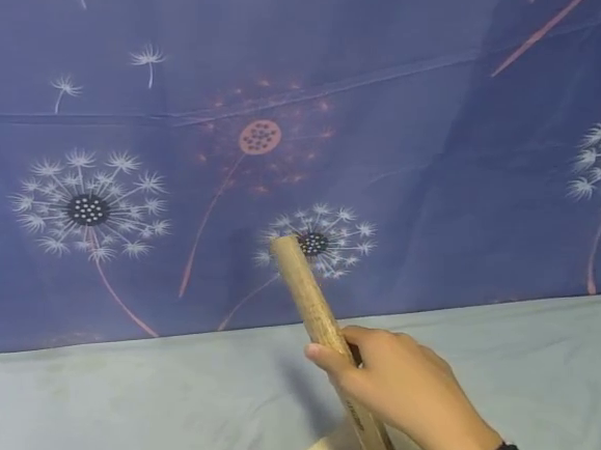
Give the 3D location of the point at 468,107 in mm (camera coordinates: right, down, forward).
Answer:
(153, -123, 542)

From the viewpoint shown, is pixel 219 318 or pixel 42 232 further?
pixel 219 318

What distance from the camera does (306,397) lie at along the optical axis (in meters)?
0.620

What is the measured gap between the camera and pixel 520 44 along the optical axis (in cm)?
51.1

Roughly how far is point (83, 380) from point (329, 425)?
0.341 metres

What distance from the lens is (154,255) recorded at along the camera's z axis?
568mm

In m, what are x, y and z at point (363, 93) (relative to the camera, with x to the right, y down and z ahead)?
(0.053, -0.133, 0.493)

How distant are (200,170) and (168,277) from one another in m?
0.180

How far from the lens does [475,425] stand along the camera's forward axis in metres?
0.376

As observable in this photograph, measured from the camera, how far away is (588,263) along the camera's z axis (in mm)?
760

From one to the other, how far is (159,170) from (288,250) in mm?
164

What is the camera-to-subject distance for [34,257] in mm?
525

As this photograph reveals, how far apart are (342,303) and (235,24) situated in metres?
0.435

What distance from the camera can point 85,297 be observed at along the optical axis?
0.595 metres

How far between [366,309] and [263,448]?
0.864 ft

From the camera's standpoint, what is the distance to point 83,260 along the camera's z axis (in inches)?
21.55

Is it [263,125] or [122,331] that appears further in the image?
[122,331]

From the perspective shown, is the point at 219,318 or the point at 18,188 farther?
the point at 219,318

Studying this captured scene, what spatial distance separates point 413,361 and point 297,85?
28.0 cm

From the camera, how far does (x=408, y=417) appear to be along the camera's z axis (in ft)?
1.230

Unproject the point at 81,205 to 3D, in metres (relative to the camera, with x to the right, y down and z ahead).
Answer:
(-0.238, -0.027, 0.497)
